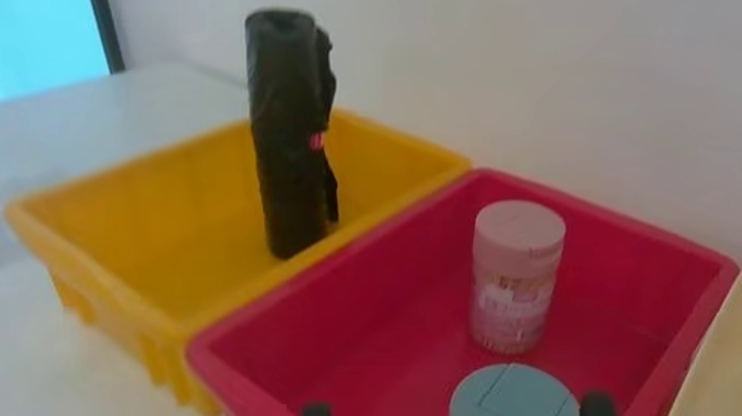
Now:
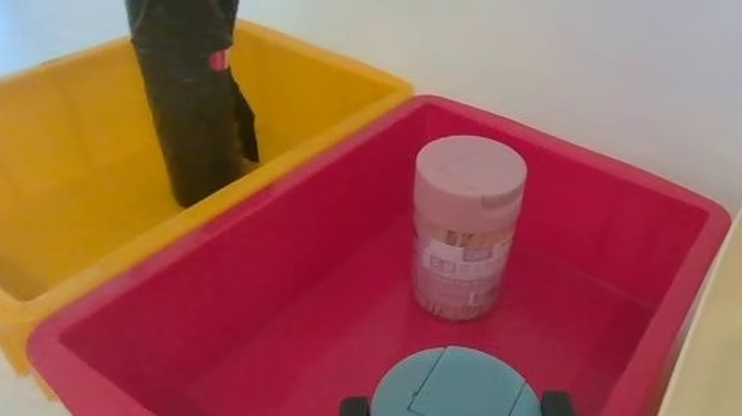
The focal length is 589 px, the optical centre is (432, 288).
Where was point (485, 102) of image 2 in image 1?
[531, 172]
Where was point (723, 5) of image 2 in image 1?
[732, 93]
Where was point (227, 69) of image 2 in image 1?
[322, 148]
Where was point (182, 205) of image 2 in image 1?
[280, 256]
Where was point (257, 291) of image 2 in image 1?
[343, 324]
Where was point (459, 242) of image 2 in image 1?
[509, 286]
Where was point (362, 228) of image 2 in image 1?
[426, 277]
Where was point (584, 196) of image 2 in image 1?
[615, 251]
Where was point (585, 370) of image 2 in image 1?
[617, 398]
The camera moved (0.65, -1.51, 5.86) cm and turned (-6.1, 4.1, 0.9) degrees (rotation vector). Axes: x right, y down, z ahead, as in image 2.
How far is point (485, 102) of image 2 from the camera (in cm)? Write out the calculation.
Same point in image 1: (531, 172)
Lens distortion: small
With the camera's turn undone = (531, 172) rotated by (6.1, -4.1, -0.9) degrees = (488, 105)
Shift in x = 488 - 485 = 3 px, too small to triangulate
Estimated depth ≈ 42.9 cm
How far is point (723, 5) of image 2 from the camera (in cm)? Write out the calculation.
Same point in image 1: (732, 93)
Lens distortion: small
With the camera's turn undone = (732, 93) rotated by (6.1, -4.1, -0.9) degrees = (688, 24)
Shift in x = 688 - 723 = -35 px
Pixels from centre = 688 - 432 = 256 px
Depth = (focal length · move right - pixels from centre · move ahead) / shift = (589 · 0.65 - 256 · 5.86) / (-35) = (382.85 - 1500.16) / (-35) = -1117.31 / (-35) = 31.9 cm
